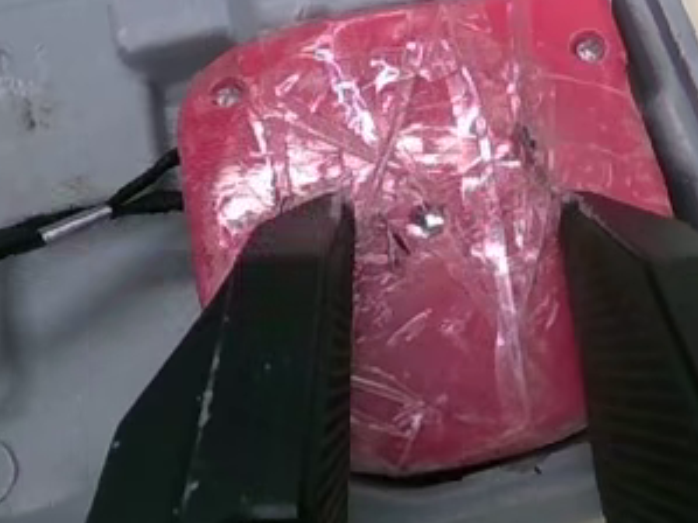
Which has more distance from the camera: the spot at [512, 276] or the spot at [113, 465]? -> spot at [512, 276]
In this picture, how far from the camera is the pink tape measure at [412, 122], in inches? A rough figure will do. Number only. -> 4
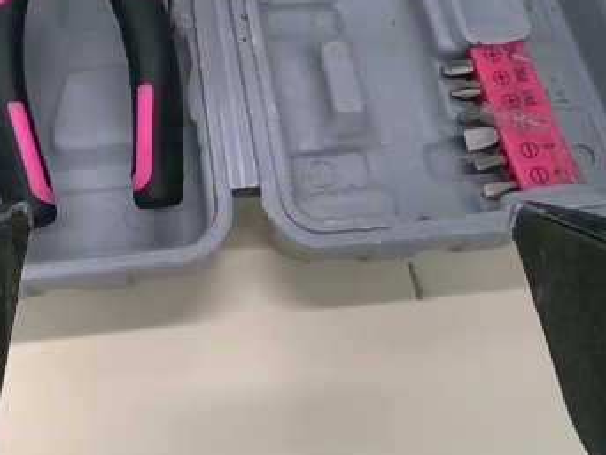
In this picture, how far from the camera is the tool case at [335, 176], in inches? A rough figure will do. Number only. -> 8
